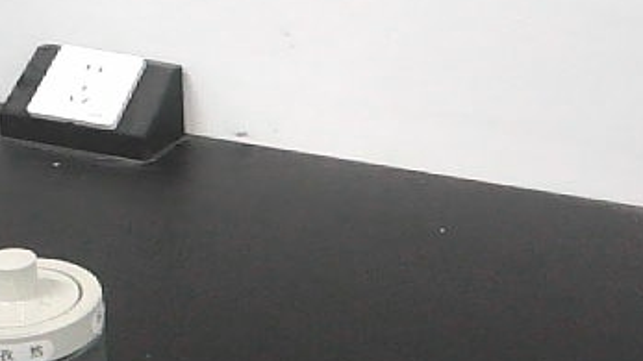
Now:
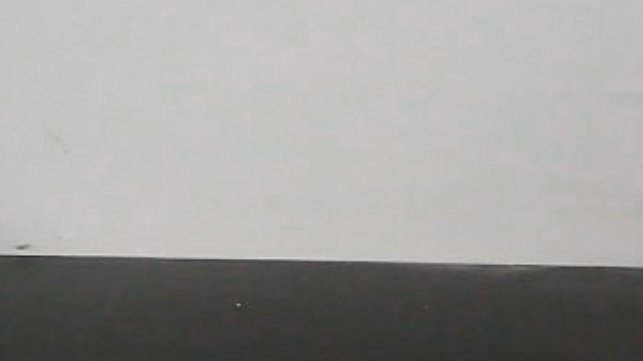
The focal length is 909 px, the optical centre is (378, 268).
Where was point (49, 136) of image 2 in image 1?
[278, 28]
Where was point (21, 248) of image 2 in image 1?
[239, 136]
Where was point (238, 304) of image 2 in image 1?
[441, 229]
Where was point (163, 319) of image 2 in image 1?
[369, 236]
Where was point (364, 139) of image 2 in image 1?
[597, 69]
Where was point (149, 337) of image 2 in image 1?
[354, 255]
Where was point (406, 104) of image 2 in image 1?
out of view
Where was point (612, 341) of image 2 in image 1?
out of view
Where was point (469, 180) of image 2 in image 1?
out of view
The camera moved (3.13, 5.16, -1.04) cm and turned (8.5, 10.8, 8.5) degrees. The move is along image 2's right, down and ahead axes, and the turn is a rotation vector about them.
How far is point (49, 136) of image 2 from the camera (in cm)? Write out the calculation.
In image 1: (278, 28)
Lens distortion: small
Corrected for the turn = (278, 28) rotated by (-8.5, -10.8, -8.5) degrees = (79, 191)
Disparity in y = 191 − 136 = 55 px
Pixels from centre = 191 − 268 = -77 px
Depth = (focal length × move down − pixels from centre × move ahead) ÷ disparity = (909 × 5.16 − (-77) × (-1.04)) ÷ 55 = (4690.44 − 80.08) ÷ 55 = 4610.36 ÷ 55 = 83.8 cm
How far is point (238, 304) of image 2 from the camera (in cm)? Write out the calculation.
In image 1: (441, 229)
Lens distortion: small
Corrected for the turn = (441, 229) rotated by (-8.5, -10.8, -8.5) degrees = (273, 368)
Disparity in y = 368 − 304 = 64 px
Pixels from centre = 368 − 268 = 100 px
Depth = (focal length × move down − pixels from centre × move ahead) ÷ disparity = (909 × 5.16 − 100 × (-1.04)) ÷ 64 = (4690.44 − (-104)) ÷ 64 = 4794.44 ÷ 64 = 74.9 cm
